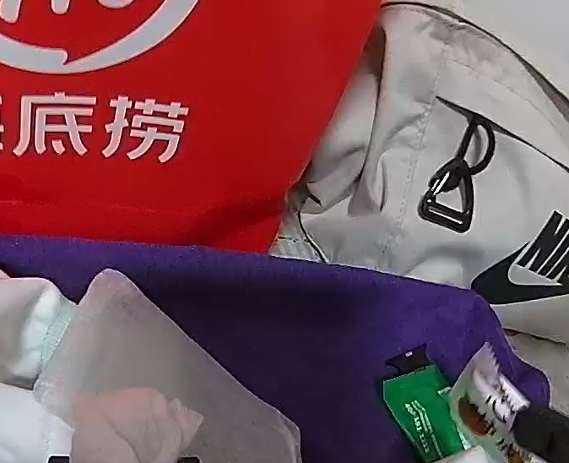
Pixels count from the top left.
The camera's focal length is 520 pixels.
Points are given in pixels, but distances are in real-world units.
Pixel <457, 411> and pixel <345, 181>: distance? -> 13.8 centimetres
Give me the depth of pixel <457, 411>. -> 24.8 centimetres
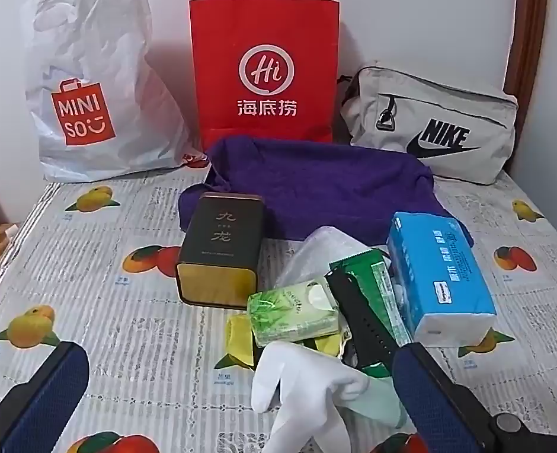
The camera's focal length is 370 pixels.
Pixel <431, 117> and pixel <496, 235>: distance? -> 22.8 centimetres
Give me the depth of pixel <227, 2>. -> 46.5 centimetres
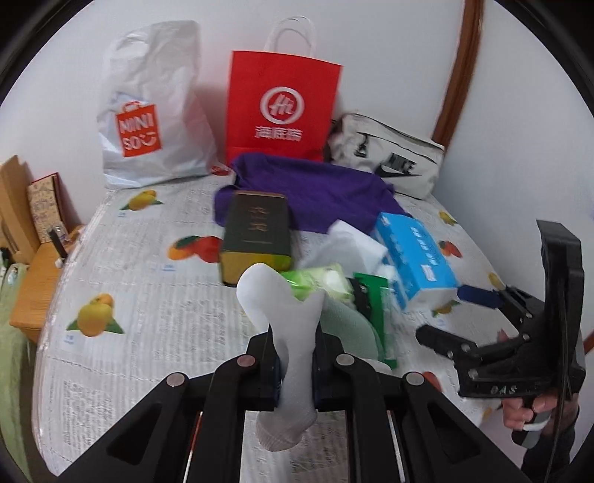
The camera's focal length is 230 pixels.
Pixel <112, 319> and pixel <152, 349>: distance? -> 6.9 centimetres
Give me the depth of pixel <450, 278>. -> 26.7 centimetres
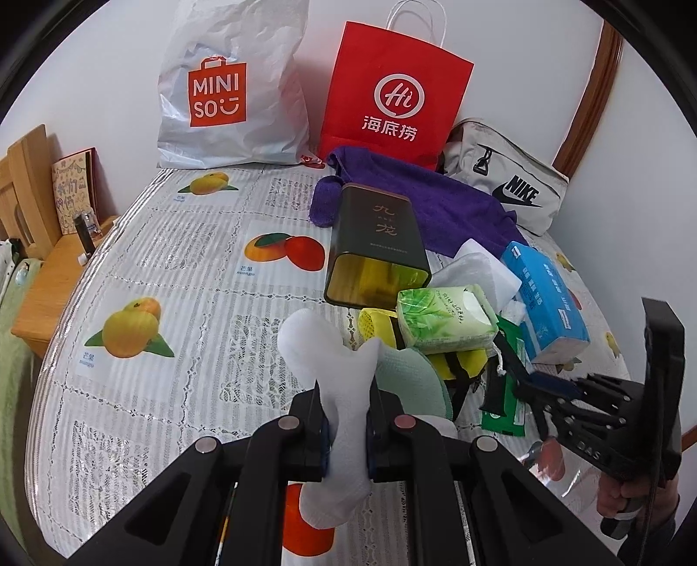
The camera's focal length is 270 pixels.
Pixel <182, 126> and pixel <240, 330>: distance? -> 32.4 centimetres
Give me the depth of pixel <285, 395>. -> 17.7 centimetres
